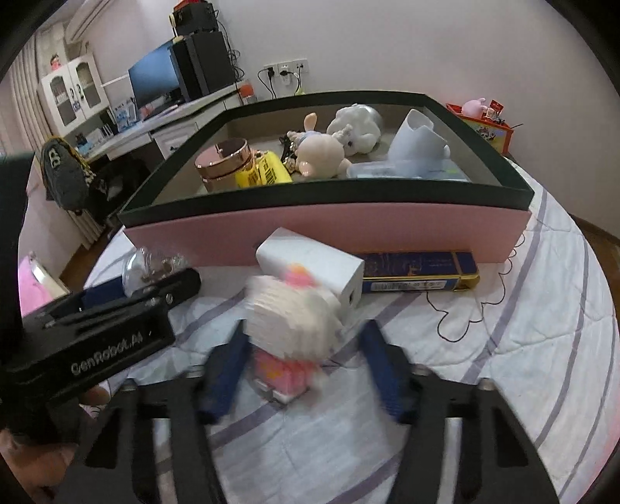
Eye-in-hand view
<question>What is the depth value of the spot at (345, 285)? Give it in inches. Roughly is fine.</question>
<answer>4</answer>
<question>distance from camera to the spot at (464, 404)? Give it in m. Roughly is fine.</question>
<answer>0.06</answer>
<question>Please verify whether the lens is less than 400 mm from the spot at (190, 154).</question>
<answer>Yes.</answer>
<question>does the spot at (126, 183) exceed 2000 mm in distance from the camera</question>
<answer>No.</answer>
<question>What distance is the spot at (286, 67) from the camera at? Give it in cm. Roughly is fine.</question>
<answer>96</answer>
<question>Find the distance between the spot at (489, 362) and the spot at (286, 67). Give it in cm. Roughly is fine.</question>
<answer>144</answer>
